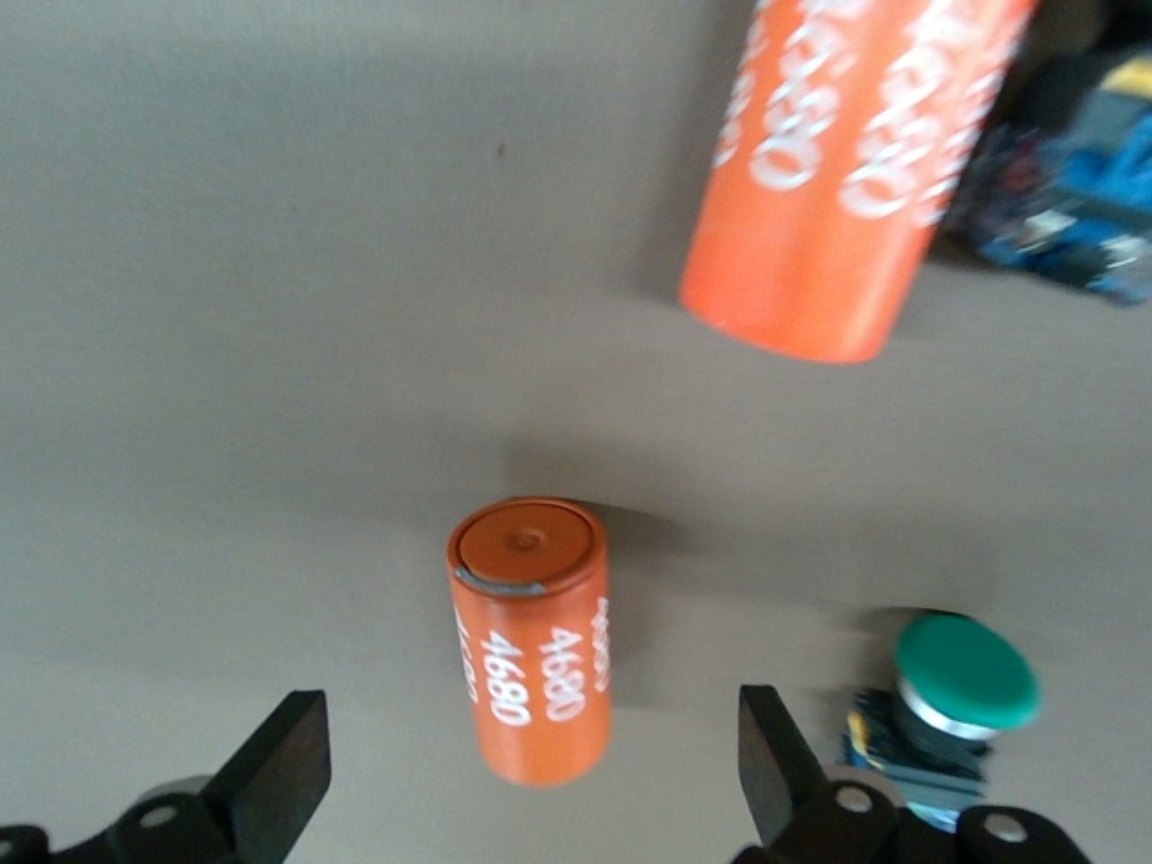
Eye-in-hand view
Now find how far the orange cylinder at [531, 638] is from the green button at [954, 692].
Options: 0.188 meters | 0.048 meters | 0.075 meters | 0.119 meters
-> 0.119 meters
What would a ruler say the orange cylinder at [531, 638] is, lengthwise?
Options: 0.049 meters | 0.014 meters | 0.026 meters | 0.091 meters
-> 0.091 meters
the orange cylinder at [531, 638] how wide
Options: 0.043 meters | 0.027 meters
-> 0.043 meters
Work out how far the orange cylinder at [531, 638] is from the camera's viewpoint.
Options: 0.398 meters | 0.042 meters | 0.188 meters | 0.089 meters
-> 0.188 meters
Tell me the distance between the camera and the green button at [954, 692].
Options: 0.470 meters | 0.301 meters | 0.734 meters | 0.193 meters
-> 0.193 meters
